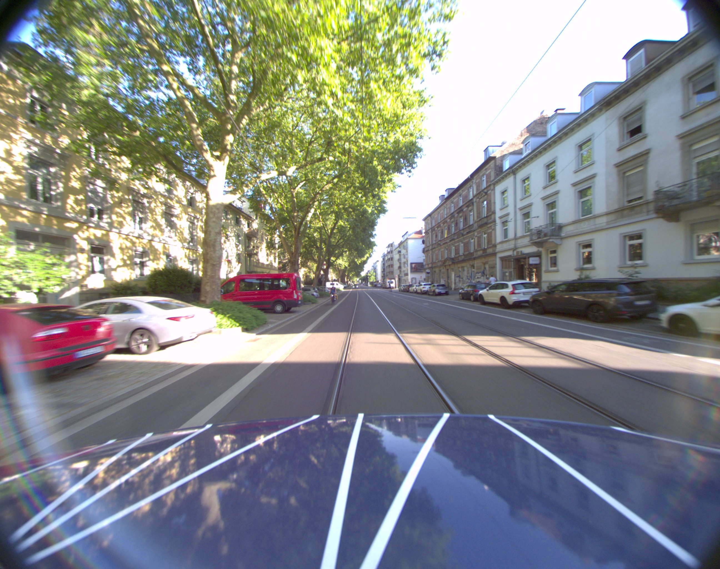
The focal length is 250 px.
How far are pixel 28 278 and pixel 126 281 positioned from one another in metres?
9.51

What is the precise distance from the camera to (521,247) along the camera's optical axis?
78.2ft

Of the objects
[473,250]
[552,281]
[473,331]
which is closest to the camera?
[473,331]

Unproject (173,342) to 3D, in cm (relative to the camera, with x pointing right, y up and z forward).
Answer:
(-468, -139, 630)

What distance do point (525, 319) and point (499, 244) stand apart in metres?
18.8

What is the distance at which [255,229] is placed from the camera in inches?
1662

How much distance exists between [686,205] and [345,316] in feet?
52.9

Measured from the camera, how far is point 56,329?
14.5 feet

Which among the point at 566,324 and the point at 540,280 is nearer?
the point at 566,324

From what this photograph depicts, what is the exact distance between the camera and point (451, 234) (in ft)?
133

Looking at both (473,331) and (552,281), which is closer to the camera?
(473,331)

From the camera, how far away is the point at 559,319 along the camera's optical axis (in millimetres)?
11439

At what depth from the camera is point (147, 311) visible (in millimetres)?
6547

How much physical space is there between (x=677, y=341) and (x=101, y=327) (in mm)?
14558

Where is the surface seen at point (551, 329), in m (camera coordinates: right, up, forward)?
(6.53, -1.44, 8.70)

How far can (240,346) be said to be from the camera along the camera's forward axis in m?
7.81

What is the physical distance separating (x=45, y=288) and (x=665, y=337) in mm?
22021

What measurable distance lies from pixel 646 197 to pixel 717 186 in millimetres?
3317

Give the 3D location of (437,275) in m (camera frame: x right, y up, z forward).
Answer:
(14.43, 2.32, 48.14)

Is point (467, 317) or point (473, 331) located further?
point (467, 317)

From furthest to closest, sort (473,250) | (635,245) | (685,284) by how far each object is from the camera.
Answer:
(473,250) > (635,245) > (685,284)

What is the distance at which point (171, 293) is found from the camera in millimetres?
18021

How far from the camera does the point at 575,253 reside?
18.0 meters
